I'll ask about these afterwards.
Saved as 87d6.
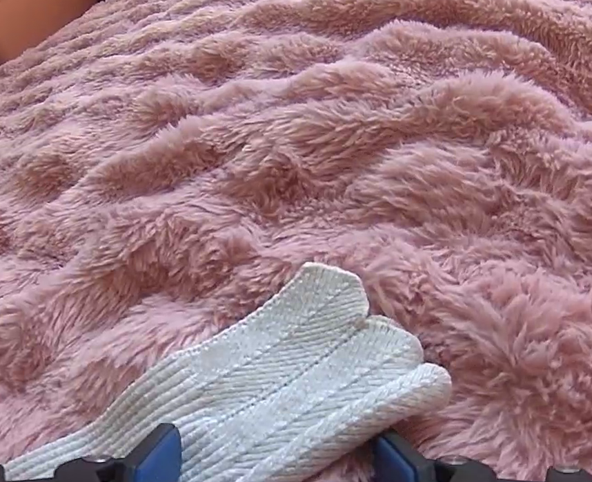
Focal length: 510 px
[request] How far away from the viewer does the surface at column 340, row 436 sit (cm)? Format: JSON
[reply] {"value_cm": 13.6}
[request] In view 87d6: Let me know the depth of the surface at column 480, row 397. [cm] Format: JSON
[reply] {"value_cm": 14.0}
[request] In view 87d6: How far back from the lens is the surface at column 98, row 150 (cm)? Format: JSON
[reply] {"value_cm": 33.8}
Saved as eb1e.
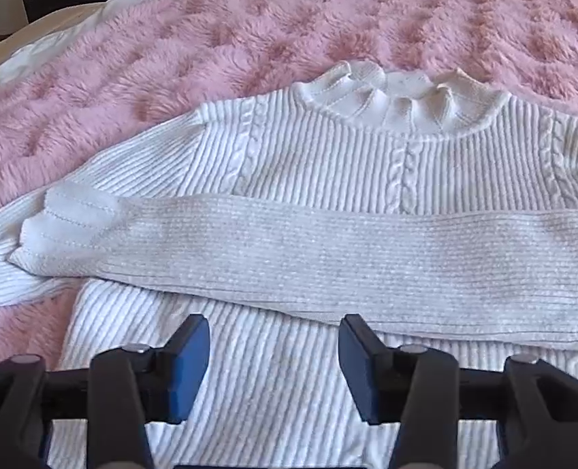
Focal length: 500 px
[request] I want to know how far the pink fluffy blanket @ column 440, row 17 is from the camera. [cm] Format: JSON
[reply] {"value_cm": 52.2}
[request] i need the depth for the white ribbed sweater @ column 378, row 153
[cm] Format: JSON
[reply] {"value_cm": 33.0}
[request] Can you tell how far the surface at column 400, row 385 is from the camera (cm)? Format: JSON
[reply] {"value_cm": 9.5}
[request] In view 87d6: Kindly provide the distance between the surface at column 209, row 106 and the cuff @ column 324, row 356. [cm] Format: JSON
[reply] {"value_cm": 20.7}
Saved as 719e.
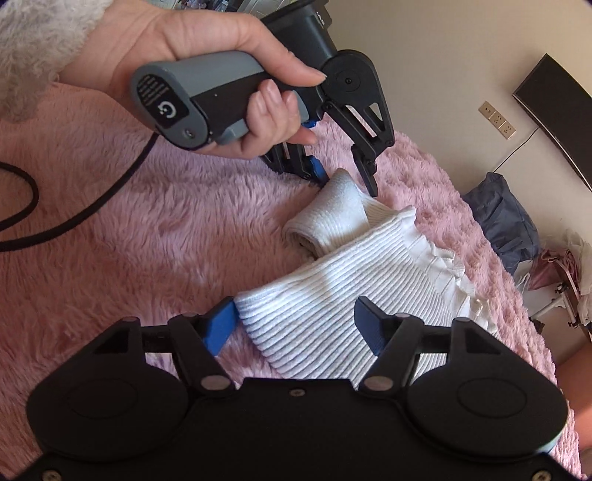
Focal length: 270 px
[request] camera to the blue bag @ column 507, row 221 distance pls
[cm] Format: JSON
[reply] {"value_cm": 110.4}
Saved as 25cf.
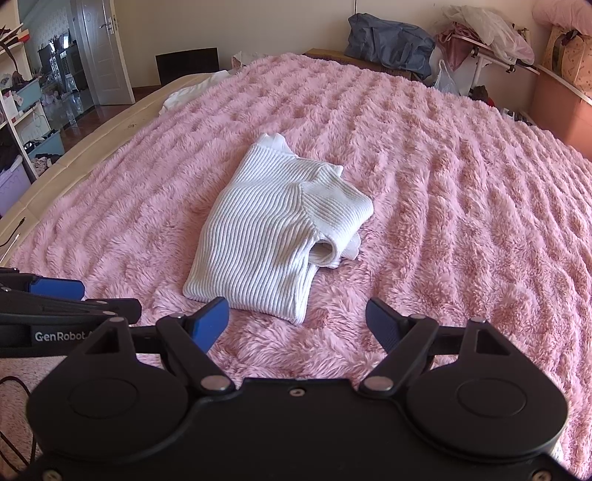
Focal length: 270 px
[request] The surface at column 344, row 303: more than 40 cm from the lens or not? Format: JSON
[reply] {"value": false}
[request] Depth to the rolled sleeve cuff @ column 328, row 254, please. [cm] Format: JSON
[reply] {"value_cm": 30.9}
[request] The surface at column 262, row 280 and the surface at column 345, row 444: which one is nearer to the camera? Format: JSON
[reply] {"value": "surface at column 345, row 444"}
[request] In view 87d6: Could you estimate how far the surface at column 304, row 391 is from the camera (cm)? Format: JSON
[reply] {"value_cm": 15.3}
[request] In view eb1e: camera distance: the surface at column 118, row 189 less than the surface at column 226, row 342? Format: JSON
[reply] {"value": false}
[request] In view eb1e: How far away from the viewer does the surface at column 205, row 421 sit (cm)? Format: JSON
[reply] {"value_cm": 20.2}
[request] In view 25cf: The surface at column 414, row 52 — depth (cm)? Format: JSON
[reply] {"value_cm": 117.1}
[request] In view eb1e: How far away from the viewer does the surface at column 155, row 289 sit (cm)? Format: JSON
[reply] {"value_cm": 25.7}
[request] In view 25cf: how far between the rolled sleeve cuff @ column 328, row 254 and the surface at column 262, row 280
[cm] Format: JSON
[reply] {"value_cm": 7.9}
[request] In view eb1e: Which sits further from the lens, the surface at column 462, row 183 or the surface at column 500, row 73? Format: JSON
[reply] {"value": "surface at column 500, row 73"}
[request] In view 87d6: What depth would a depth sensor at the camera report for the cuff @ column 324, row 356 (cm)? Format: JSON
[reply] {"value_cm": 16.2}
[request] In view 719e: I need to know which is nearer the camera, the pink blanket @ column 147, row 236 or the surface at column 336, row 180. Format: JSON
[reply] {"value": "pink blanket @ column 147, row 236"}
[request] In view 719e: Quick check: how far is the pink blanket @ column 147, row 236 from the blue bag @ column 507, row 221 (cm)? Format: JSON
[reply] {"value_cm": 150.8}
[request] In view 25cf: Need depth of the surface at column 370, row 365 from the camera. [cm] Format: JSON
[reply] {"value_cm": 25.2}
